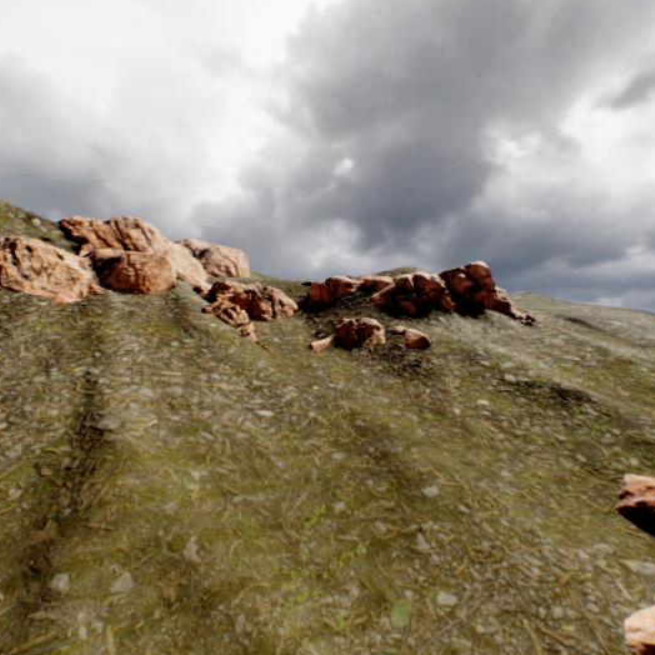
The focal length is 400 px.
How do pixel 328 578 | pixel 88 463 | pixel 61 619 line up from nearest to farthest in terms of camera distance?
1. pixel 61 619
2. pixel 328 578
3. pixel 88 463

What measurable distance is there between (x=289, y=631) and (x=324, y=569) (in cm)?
375

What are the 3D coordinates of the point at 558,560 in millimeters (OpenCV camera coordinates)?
(12843, 12924, 22817)

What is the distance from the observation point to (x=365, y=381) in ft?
138

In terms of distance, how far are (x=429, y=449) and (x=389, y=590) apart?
39.9 ft

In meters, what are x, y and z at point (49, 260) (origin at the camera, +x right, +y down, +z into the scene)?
(-35.46, -8.60, 51.01)

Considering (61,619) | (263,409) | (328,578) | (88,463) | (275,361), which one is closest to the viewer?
(61,619)

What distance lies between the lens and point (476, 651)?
18.4 m

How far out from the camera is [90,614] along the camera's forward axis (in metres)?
18.5

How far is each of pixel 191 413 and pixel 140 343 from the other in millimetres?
12562

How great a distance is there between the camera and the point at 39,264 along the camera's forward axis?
5002 centimetres

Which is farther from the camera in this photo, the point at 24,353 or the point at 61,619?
the point at 24,353

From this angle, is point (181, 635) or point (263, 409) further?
point (263, 409)

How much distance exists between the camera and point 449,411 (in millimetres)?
37242

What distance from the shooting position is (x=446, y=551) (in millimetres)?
23013

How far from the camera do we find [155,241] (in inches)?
3049

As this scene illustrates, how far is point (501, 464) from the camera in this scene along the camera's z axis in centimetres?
3094

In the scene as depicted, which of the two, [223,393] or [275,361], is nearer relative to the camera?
[223,393]

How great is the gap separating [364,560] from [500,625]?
6.99 m

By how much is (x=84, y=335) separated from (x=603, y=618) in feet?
148

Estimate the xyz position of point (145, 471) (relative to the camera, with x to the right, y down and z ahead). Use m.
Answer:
(-11.32, 8.95, 25.54)

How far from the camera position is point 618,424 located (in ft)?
118

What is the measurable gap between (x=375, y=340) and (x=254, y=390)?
17337 mm
